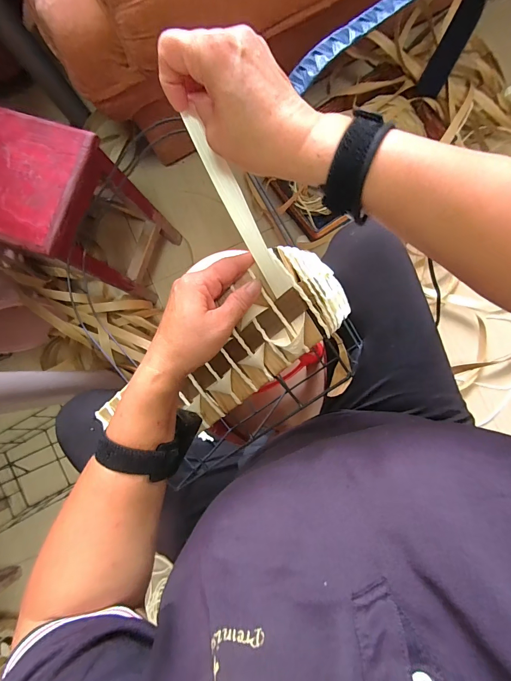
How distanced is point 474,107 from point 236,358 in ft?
3.072

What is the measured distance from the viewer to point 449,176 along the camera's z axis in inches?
8.00

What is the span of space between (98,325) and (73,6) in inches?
22.86

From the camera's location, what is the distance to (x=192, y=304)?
285 mm

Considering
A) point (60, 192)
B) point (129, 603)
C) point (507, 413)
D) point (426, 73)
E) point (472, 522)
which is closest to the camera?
point (472, 522)

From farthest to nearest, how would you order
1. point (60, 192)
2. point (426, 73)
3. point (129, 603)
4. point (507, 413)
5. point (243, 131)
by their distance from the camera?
point (507, 413) → point (426, 73) → point (60, 192) → point (129, 603) → point (243, 131)

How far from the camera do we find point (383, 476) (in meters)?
0.239

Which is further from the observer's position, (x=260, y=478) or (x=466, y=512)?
(x=260, y=478)

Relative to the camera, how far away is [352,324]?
0.498 m

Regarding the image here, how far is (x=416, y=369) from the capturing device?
46.4 cm

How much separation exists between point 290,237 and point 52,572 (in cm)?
87.7

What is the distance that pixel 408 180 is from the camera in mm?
213

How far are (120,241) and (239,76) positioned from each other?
914 mm

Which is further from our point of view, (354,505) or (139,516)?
(139,516)

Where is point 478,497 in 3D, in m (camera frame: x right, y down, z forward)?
(0.143, 0.101, 0.213)

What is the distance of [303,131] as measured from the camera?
225 mm

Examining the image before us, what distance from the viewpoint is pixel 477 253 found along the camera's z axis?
8.96 inches

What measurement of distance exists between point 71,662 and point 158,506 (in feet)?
0.370

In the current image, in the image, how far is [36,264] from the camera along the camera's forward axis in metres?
0.861

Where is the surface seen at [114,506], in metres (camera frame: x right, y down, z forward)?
(-0.117, 0.138, 0.274)

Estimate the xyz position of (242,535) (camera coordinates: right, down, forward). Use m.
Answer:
(-0.010, 0.145, 0.246)

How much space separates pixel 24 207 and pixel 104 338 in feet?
1.145

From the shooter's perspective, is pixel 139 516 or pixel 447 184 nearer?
pixel 447 184
